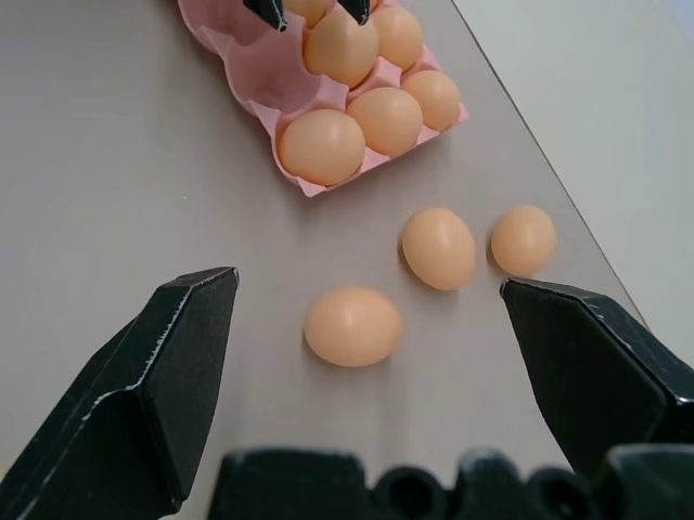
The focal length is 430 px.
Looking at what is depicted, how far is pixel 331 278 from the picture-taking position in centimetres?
23.2

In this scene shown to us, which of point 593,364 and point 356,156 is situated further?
point 356,156

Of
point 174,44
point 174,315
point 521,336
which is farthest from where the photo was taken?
point 174,44

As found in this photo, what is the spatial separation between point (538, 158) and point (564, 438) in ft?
1.03

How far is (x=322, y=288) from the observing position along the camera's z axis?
0.23 metres

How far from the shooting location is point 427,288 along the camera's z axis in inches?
9.96

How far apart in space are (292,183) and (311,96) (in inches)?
1.90

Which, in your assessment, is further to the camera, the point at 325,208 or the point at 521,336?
the point at 325,208

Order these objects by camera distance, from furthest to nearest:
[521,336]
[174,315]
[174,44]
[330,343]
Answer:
1. [174,44]
2. [330,343]
3. [521,336]
4. [174,315]

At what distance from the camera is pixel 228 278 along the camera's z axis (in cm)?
9.6

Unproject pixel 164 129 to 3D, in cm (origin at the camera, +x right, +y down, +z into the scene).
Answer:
(-9.4, -6.9, 22.6)

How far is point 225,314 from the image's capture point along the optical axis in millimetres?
93

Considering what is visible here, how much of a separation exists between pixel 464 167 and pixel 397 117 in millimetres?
88

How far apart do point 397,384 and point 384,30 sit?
210 millimetres

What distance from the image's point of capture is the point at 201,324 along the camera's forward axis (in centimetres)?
7.6

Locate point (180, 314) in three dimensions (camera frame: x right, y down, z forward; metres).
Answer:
(-0.026, 0.009, 0.068)

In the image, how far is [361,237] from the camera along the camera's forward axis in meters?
0.25

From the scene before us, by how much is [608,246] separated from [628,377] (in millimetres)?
329

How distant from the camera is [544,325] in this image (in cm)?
8.4

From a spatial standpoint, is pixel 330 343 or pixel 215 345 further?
pixel 330 343

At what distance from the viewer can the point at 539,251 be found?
262mm

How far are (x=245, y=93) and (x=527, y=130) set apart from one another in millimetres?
243

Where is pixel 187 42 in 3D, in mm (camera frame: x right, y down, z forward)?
(-92, -128, 251)
